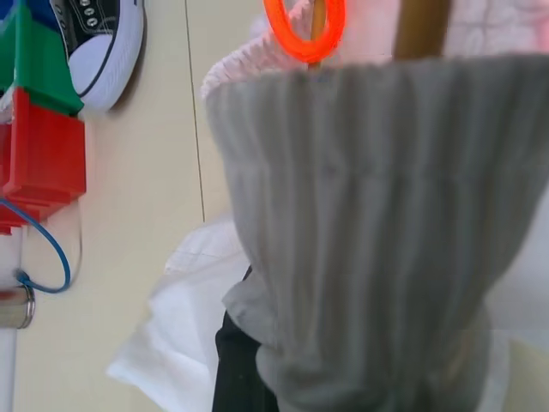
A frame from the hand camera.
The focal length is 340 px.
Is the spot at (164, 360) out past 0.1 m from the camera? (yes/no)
yes
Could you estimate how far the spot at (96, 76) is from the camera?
0.332 m
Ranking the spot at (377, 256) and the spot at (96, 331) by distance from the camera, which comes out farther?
the spot at (96, 331)
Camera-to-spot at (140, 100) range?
0.351 m
